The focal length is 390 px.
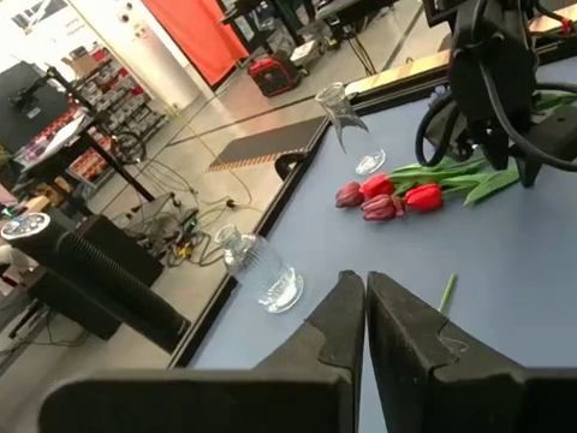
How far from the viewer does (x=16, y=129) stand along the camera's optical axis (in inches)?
111.89

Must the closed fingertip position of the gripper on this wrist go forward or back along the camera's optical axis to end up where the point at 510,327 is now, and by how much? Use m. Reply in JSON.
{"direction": "forward", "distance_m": 0.209}

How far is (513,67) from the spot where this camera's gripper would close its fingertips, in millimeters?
256

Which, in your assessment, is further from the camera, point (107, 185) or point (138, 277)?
point (107, 185)

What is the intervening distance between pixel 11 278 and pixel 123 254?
74.2cm

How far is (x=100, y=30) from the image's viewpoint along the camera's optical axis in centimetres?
525.5

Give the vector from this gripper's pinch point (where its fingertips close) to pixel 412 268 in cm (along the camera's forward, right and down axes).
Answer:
(32.2, 12.0, 3.9)

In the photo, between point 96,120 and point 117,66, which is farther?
point 117,66

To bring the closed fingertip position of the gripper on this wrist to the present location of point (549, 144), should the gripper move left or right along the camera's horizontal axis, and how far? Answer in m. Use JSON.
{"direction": "right", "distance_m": 0.196}

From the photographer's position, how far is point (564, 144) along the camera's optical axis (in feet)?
0.98

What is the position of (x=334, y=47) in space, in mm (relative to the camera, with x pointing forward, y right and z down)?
(4348, 530, -1898)

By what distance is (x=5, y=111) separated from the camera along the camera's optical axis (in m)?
2.81

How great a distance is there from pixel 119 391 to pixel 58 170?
346.5 cm

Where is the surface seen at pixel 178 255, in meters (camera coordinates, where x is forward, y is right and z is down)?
(2.859, -0.770, 0.279)

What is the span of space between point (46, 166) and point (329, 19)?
2678 mm

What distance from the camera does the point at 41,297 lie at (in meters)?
2.34

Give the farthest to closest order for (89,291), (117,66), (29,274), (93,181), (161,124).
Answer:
(161,124)
(117,66)
(93,181)
(29,274)
(89,291)

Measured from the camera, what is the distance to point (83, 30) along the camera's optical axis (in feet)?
16.96

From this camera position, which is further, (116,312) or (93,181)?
(93,181)

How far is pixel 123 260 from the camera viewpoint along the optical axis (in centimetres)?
262.4

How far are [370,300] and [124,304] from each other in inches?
57.16

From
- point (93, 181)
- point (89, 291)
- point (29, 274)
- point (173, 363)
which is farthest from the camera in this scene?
point (93, 181)

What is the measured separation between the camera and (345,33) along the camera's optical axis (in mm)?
1148

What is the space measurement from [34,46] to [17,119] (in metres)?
2.49

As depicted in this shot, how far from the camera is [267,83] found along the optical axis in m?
4.28

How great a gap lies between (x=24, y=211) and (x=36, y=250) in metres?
1.58

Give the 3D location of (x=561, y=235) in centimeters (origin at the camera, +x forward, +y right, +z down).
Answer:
(34.8, 26.4, 1.8)
